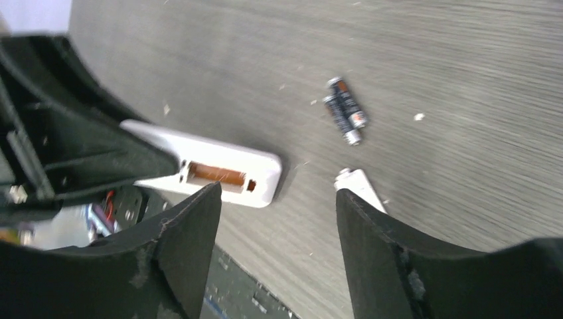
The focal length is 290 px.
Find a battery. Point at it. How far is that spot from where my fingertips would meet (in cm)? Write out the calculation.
Where the fingertips would meet: pixel (277, 193), depth ≈ 14.9 cm
Battery: pixel (350, 134), depth ≈ 21.2 cm
Forward = object depth − fingertip depth = 21.2 − 14.9 = 6.3 cm
Right of the fingertips ≈ 5.3 cm
Down from the fingertips ≈ -3.6 cm
Straight-line distance = √(forward² + right² + down²) = √(6.3² + 5.3² + (-3.6)²) = 9.0 cm
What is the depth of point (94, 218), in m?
0.441
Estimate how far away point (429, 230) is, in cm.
18.9
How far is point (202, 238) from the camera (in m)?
0.118
